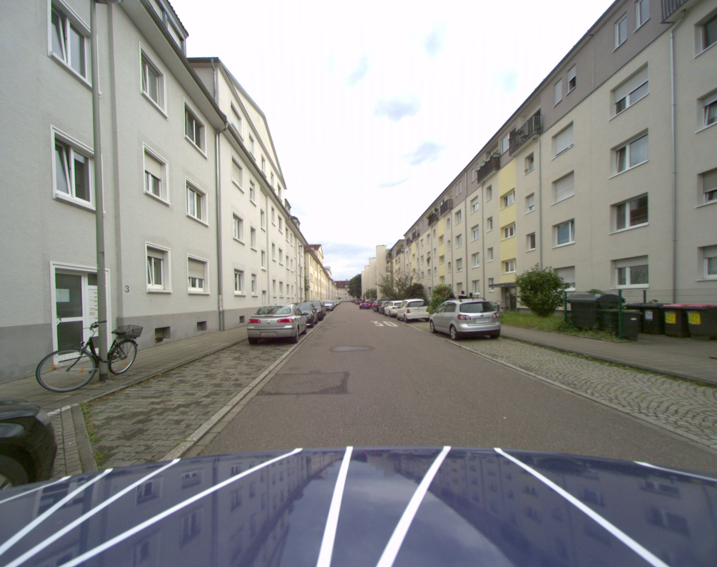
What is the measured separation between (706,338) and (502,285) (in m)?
14.2

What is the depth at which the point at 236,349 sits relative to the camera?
976 centimetres

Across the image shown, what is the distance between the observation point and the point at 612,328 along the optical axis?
9239 mm

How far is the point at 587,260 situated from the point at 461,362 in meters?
13.1

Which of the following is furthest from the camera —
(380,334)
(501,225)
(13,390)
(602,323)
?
(501,225)

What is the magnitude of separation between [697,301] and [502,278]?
44.3ft

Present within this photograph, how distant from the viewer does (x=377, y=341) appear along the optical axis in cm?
1124

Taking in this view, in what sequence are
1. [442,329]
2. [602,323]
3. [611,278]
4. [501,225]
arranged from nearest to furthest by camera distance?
[602,323] < [442,329] < [611,278] < [501,225]

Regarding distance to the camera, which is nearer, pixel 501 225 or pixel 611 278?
pixel 611 278

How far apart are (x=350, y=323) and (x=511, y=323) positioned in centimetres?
961

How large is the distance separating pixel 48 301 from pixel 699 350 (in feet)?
53.2

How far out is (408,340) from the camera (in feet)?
38.6

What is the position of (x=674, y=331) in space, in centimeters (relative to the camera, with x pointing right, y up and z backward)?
(1000, -157, -939)

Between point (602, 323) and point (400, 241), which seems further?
point (400, 241)

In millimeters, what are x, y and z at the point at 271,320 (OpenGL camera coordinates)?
(-2925, -1257, -9480)

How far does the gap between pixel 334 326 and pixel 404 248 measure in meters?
55.5

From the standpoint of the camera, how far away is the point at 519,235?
22.3 metres

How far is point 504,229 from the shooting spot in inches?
977

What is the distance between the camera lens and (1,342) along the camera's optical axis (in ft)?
16.1

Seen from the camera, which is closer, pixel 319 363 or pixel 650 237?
pixel 319 363

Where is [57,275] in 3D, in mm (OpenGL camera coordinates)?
(-6806, 163, -6317)

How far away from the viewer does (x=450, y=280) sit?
120ft

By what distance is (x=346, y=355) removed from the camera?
28.1 feet
